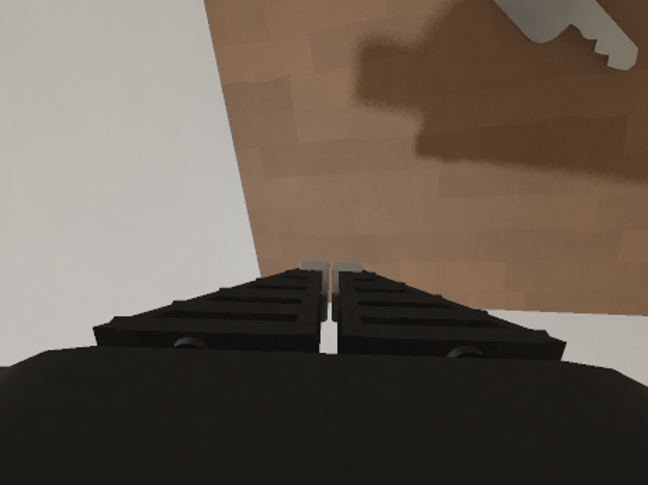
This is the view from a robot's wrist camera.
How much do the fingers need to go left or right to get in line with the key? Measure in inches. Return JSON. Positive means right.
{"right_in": 3}
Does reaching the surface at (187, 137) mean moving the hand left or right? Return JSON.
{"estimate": "left"}
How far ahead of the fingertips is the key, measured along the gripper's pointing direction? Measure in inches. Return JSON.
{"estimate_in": 2}
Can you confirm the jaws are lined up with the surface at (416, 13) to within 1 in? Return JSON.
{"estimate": false}
